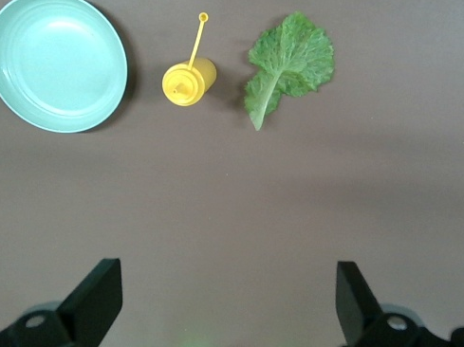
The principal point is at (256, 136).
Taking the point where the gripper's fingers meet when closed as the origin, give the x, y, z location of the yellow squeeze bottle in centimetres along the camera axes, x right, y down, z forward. (-6.4, -12.1, 23.5)
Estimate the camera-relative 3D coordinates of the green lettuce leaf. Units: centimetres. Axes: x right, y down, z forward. (5.2, -11.7, 52.3)
